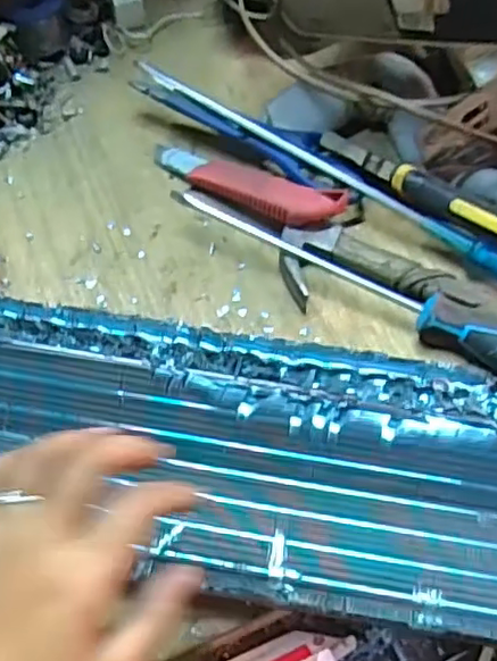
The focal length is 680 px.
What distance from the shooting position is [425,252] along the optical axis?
21.23 inches

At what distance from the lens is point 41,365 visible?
0.434 meters

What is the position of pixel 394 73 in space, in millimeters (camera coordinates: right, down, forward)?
(110, -191, 569)

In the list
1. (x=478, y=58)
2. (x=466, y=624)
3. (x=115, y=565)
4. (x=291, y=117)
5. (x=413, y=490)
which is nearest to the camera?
(x=115, y=565)

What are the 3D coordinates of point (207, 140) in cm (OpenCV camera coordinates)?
(-3.4, -14.8, 57.9)

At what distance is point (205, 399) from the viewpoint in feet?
1.403

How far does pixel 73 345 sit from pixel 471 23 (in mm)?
365

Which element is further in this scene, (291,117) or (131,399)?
(291,117)

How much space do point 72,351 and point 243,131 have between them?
0.225m

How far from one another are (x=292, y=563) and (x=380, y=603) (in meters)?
0.054

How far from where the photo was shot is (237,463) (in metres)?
0.421

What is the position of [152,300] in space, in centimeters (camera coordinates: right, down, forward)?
(-7.1, -2.0, 51.0)

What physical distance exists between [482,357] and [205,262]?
209 mm

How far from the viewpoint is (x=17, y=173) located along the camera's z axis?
558mm

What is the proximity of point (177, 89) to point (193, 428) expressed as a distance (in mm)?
280

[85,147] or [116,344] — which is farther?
[85,147]

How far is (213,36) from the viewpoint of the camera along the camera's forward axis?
0.638 metres

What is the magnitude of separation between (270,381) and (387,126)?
0.263 metres

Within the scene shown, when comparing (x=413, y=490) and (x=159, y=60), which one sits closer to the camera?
(x=413, y=490)

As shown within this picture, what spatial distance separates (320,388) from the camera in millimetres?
426

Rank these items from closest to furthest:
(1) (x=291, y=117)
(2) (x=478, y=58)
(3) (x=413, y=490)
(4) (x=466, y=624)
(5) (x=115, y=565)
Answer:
(5) (x=115, y=565) < (4) (x=466, y=624) < (3) (x=413, y=490) < (2) (x=478, y=58) < (1) (x=291, y=117)

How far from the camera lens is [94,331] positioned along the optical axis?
43.7cm

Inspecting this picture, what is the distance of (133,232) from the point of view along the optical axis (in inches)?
21.11
